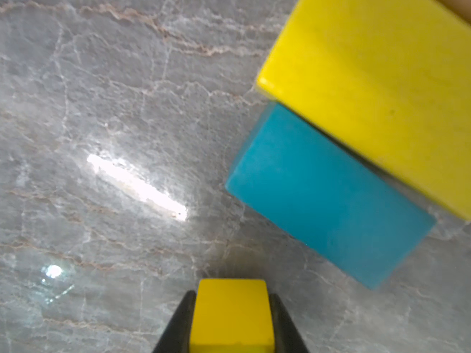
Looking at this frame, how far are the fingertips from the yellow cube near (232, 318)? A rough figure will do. Around 17mm
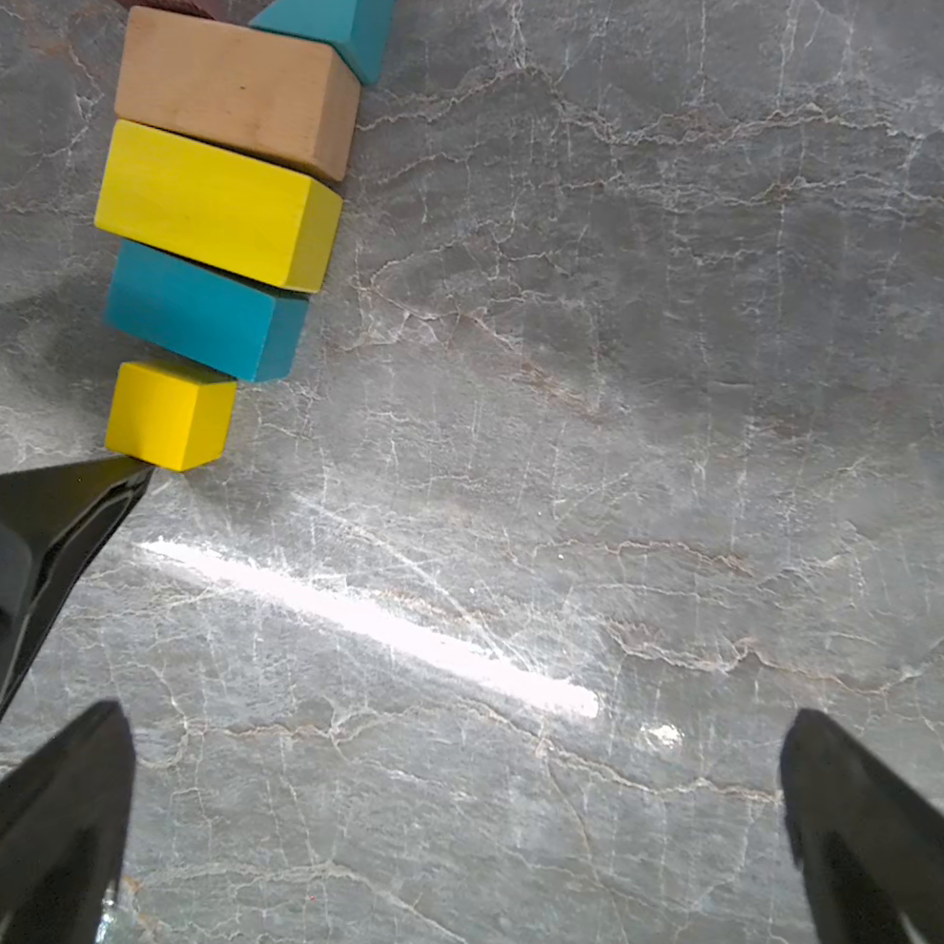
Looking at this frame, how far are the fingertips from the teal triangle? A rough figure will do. Around 167mm
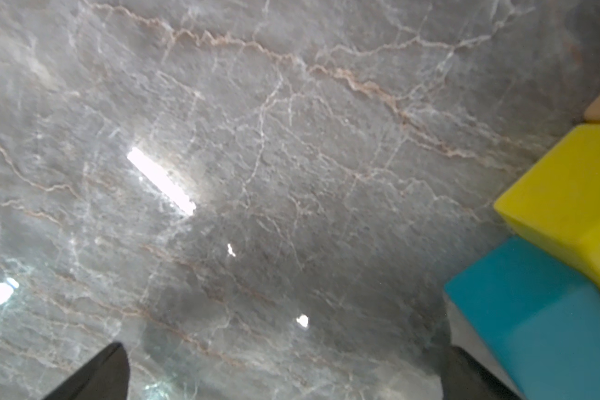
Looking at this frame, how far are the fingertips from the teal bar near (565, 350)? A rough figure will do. Around 69mm
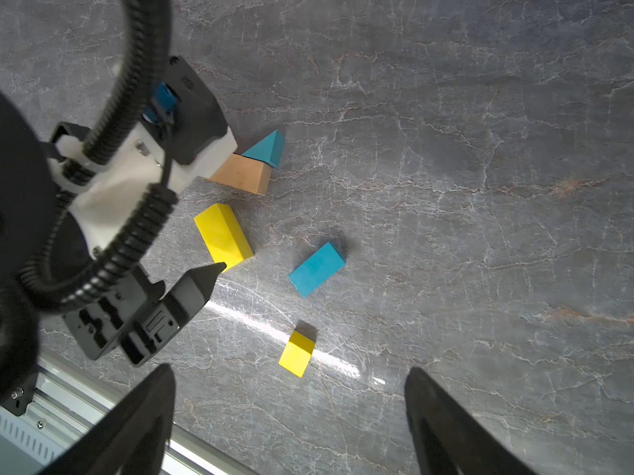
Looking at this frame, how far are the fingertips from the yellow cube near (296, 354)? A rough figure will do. Around 172mm
